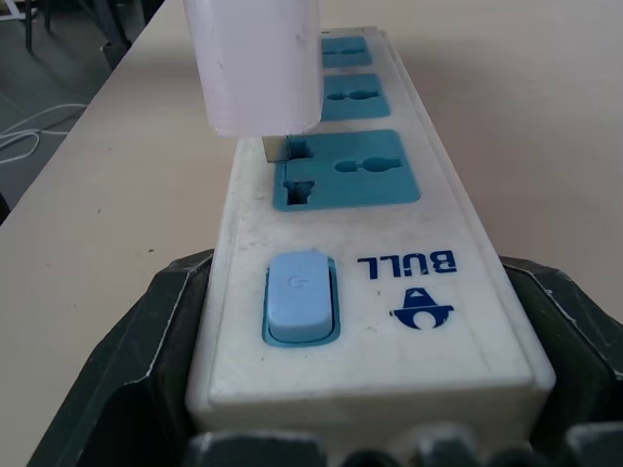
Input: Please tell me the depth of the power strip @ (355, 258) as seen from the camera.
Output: 79 millimeters
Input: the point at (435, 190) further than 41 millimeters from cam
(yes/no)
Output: Yes
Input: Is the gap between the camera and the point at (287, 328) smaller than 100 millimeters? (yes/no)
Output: Yes
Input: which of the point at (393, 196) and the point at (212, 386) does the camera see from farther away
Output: The point at (393, 196)
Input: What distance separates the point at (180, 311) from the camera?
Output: 69 millimeters
